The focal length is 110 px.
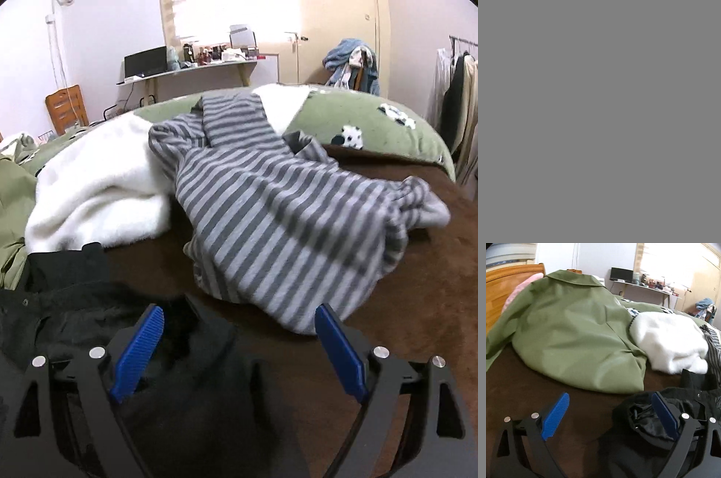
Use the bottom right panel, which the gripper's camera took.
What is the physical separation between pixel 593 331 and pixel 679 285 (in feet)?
6.726

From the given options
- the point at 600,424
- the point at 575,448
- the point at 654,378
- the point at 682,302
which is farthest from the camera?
the point at 682,302

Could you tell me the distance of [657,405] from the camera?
9.0 cm

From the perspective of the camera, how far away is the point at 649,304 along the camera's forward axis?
569 millimetres

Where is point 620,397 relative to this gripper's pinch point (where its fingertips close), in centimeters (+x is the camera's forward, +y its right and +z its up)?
(13.5, 3.5, -5.6)

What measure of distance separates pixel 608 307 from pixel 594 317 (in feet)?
0.233

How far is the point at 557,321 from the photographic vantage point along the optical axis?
1.007ft

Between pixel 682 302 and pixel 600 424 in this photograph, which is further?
pixel 682 302

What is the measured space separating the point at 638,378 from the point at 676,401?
109 mm

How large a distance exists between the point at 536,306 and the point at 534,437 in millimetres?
449

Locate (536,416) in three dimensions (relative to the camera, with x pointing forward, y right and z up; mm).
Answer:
(66, -53, -42)

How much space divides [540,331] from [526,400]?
0.701ft

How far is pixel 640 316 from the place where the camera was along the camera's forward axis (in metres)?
0.419

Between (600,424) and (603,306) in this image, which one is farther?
(603,306)

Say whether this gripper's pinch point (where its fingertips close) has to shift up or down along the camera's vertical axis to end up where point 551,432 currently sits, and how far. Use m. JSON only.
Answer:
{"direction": "down", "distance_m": 0.020}

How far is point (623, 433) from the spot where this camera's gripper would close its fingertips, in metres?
0.117

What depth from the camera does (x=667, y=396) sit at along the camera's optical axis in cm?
20.0

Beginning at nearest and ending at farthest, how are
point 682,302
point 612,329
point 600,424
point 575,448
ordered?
point 575,448, point 600,424, point 612,329, point 682,302

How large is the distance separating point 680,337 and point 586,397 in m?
0.390

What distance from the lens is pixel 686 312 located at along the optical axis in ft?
5.020

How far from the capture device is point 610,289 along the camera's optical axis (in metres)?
1.513

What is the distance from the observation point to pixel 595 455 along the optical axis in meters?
0.156

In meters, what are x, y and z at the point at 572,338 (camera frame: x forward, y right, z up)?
(0.305, -0.089, 0.062)

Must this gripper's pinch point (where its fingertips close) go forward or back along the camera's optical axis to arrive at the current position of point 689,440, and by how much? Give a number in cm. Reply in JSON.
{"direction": "back", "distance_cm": 9.3}

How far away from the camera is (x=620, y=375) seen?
10.46 inches

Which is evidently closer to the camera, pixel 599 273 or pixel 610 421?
pixel 610 421

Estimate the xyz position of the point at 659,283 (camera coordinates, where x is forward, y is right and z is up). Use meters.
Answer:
(1.258, 0.856, 1.208)
